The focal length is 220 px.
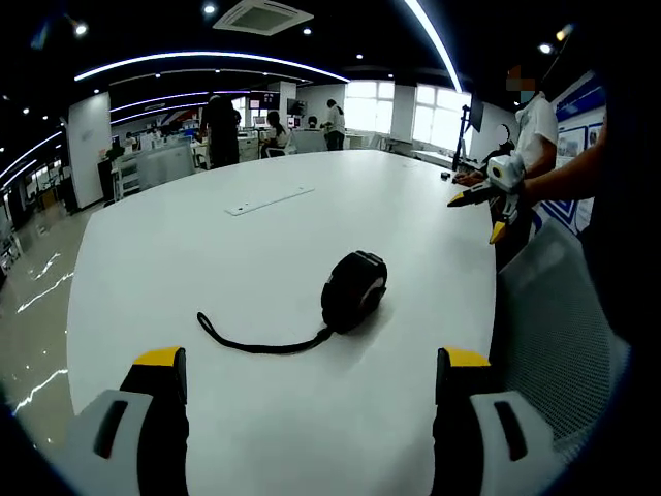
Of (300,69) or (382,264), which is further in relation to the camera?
(300,69)

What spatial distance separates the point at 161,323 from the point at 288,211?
1.296 feet

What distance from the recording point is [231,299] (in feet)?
0.918

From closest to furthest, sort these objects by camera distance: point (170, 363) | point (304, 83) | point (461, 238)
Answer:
point (170, 363) < point (461, 238) < point (304, 83)

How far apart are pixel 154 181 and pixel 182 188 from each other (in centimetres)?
75.2

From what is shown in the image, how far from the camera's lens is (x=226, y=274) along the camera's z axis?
1.054 ft

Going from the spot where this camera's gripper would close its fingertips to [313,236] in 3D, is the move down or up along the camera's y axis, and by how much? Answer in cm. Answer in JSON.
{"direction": "up", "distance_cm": 8.8}

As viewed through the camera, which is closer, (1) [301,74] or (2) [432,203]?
(2) [432,203]

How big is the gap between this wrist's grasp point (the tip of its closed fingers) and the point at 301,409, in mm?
110

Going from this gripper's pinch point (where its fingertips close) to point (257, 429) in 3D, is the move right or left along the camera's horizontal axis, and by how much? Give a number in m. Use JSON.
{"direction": "left", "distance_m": 0.062}

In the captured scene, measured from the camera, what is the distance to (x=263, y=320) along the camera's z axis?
0.842 ft

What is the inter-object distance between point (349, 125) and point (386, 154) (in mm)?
4752

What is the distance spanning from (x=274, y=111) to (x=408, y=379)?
3689 millimetres

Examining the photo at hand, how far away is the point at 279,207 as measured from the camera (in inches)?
22.01

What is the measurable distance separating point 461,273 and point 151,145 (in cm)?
554.8

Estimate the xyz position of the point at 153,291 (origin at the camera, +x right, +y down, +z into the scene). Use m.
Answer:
(-0.266, 0.065, 0.266)

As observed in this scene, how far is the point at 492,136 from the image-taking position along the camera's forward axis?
11.160 ft

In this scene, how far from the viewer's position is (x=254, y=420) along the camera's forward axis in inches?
5.99

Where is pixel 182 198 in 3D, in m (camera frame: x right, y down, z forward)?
(-0.458, -0.171, 0.601)

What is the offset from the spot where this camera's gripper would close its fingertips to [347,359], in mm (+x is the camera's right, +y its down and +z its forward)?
(26, 62, 105)

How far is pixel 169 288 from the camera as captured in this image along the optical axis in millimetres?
278

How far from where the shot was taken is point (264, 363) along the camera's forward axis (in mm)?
208

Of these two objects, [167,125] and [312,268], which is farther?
[167,125]

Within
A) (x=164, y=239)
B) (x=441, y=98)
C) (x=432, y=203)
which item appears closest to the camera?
(x=164, y=239)

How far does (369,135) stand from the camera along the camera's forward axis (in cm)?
518.1

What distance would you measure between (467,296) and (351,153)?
5.010 feet

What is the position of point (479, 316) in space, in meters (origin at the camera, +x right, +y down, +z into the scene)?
(0.254, 0.106, 0.270)
